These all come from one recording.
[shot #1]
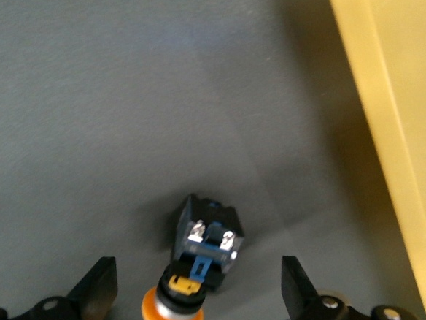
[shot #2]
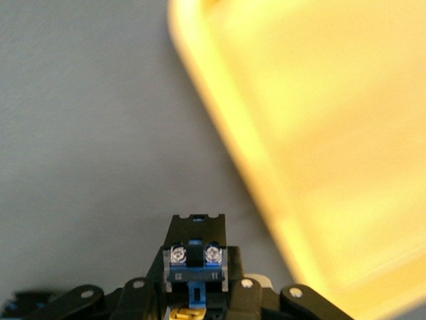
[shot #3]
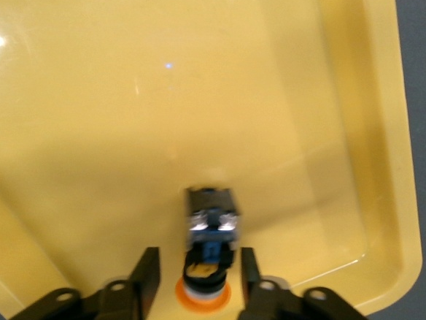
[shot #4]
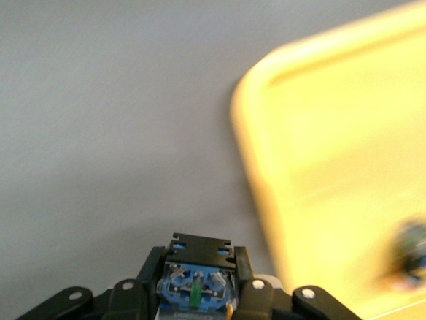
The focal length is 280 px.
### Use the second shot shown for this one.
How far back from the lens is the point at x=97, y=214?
Roughly 22.1 centimetres.

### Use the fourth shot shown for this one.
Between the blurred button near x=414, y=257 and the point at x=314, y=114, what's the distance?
Roughly 16.9 centimetres.

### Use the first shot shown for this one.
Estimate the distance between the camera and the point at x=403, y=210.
Roughly 15.7 centimetres.

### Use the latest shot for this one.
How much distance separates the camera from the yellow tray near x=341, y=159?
Roughly 26.5 centimetres.

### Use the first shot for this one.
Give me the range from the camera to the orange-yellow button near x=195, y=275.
Roughly 13.6 centimetres.

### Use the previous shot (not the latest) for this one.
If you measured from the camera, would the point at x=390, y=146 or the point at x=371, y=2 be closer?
The point at x=371, y=2.

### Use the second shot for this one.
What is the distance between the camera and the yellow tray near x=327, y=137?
Roughly 22.5 centimetres.

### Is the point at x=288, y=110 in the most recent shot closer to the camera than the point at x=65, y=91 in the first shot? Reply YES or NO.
NO.

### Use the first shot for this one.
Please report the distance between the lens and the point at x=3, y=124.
Roughly 14.8 centimetres.

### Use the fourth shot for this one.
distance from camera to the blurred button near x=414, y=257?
Roughly 26.5 centimetres.

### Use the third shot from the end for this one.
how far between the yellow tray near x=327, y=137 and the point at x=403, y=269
Roughly 16.6 centimetres.

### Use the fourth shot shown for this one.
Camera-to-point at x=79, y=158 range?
Roughly 24.1 centimetres.

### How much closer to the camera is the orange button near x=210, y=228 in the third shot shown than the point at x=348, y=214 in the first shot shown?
3.1 centimetres.

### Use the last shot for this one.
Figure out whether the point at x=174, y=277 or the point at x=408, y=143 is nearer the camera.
The point at x=174, y=277.

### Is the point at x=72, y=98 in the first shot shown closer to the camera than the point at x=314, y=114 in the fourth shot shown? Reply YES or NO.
YES.

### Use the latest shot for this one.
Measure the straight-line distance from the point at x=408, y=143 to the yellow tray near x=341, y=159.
Roughly 6.9 centimetres.

